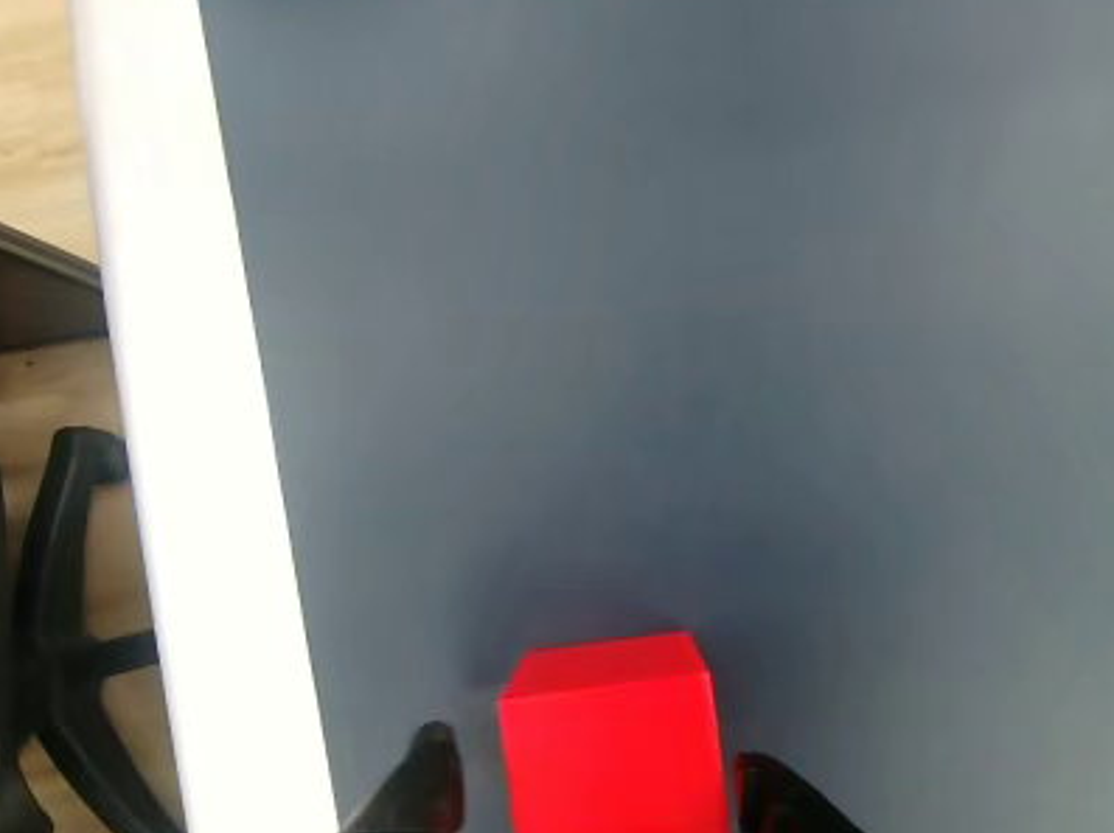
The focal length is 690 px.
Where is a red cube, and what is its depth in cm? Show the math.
Location: (610, 725)
Edges: (511, 785), (719, 758)
Span in pixels = √((719 − 511)² + (785 − 758)²) = 210 px
True span ≈ 3.5 cm
Distance = focal length × true span ÷ span in pixels = 690 × 3.5 ÷ 210 = 11.5 cm
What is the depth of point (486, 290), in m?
0.15
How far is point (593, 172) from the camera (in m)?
0.15
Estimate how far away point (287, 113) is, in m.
0.15
